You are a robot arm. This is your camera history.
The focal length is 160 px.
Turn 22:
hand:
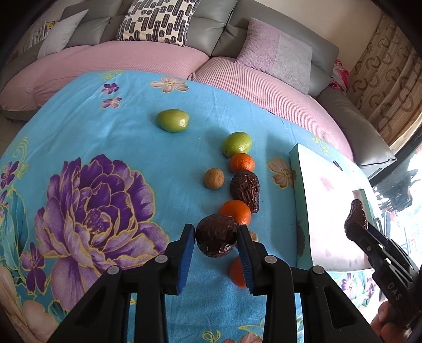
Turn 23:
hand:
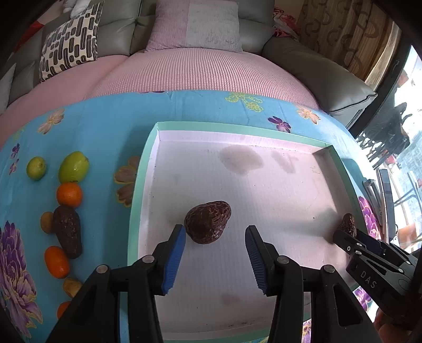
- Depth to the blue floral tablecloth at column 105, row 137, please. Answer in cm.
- The distance between the camera and the blue floral tablecloth at column 105, row 137 comes out to 19.7cm.
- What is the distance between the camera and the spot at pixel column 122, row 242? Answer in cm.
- The spot at pixel column 122, row 242 is at a depth of 13.6cm.
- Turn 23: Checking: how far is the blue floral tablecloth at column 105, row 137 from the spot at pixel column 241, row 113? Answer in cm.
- Straight-line distance, the blue floral tablecloth at column 105, row 137 to the spot at pixel column 241, row 113: 22.8cm.
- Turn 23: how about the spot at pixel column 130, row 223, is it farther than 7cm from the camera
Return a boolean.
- true
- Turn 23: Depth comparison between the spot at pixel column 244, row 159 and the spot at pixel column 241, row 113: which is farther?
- Of the spot at pixel column 244, row 159 and the spot at pixel column 241, row 113, the more distant from the viewpoint is the spot at pixel column 241, row 113.
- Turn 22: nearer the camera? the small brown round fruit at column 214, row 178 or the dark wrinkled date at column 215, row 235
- Between the dark wrinkled date at column 215, row 235 and the small brown round fruit at column 214, row 178, the nearer to the camera turns out to be the dark wrinkled date.
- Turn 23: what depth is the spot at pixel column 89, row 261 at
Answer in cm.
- Measured from the camera, the spot at pixel column 89, row 261 is 11.7cm away.
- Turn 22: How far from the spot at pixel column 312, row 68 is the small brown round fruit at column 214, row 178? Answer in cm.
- The small brown round fruit at column 214, row 178 and the spot at pixel column 312, row 68 sit about 107.2cm from each other.
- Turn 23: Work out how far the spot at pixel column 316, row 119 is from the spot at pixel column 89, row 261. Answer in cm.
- Between the spot at pixel column 316, row 119 and the spot at pixel column 89, row 261, the distance is 50.0cm.
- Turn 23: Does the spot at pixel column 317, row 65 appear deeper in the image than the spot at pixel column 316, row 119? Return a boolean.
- true
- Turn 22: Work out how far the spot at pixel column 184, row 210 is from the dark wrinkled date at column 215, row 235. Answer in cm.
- The dark wrinkled date at column 215, row 235 lies at a distance from the spot at pixel column 184, row 210 of about 7.0cm.
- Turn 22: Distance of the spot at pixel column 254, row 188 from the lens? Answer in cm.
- The camera is separated from the spot at pixel column 254, row 188 by 19.1cm.
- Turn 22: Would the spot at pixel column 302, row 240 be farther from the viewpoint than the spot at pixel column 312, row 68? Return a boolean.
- false
